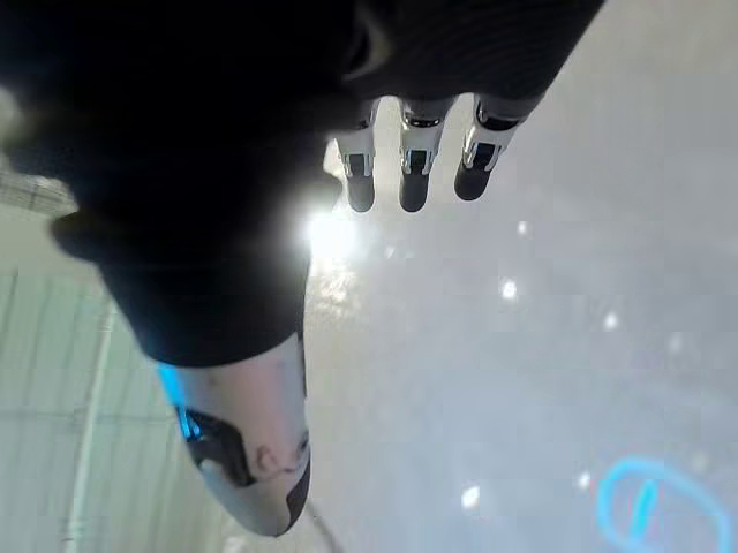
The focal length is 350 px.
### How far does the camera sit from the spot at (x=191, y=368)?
Its depth is about 0.073 m.

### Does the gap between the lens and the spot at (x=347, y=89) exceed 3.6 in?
No

